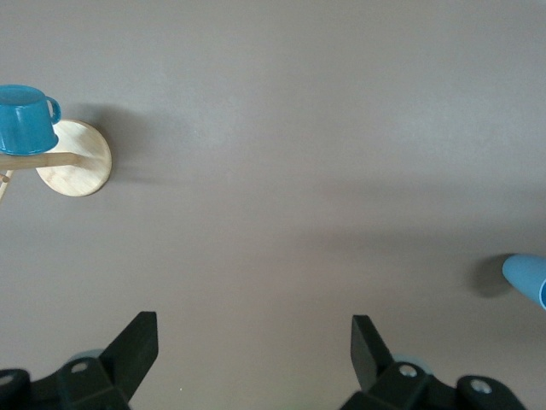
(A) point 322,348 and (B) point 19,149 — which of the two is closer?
(B) point 19,149

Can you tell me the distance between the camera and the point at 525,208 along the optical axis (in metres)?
0.588

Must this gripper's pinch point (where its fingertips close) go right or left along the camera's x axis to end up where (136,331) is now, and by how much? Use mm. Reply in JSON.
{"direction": "left", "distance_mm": 45}

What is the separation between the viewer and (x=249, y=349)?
0.640 metres

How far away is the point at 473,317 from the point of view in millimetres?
625

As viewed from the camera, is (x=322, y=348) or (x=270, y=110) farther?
(x=322, y=348)

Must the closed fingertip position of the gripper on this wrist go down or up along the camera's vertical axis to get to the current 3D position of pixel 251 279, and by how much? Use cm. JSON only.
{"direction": "down", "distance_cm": 7.0}

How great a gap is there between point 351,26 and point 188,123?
0.312m

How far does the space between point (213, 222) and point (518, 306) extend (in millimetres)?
594

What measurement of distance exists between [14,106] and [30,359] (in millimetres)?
513

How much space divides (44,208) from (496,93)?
0.816 meters

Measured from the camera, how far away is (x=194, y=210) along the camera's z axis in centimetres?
59.2

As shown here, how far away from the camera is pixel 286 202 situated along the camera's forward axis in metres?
0.588

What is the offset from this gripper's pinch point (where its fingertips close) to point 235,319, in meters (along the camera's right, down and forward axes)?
(-0.067, 0.150, 0.465)

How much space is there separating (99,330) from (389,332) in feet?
1.837

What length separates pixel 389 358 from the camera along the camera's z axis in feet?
0.383

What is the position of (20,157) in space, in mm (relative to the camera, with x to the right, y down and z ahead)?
(-343, -69, 441)

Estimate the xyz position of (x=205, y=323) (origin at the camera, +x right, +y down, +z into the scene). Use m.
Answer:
(-0.135, 0.219, 0.631)

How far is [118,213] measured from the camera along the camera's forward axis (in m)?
0.594

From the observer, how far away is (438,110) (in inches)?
22.00

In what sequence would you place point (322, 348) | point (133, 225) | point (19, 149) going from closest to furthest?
1. point (19, 149)
2. point (133, 225)
3. point (322, 348)

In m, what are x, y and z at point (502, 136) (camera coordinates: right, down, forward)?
(0.391, -0.125, 0.566)

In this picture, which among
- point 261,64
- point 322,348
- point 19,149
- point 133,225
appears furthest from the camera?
point 322,348

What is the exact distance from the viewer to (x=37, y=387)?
0.334ft

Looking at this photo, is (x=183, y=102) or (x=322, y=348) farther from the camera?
(x=322, y=348)

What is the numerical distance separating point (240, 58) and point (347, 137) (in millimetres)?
224

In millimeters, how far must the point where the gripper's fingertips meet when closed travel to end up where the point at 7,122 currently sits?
439
